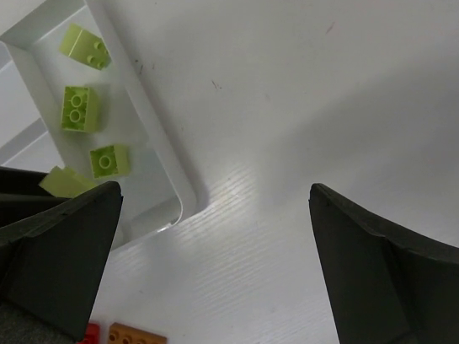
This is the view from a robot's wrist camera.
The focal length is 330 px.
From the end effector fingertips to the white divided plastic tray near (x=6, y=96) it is 14.5 in.
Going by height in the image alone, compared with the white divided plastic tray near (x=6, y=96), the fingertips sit lower.
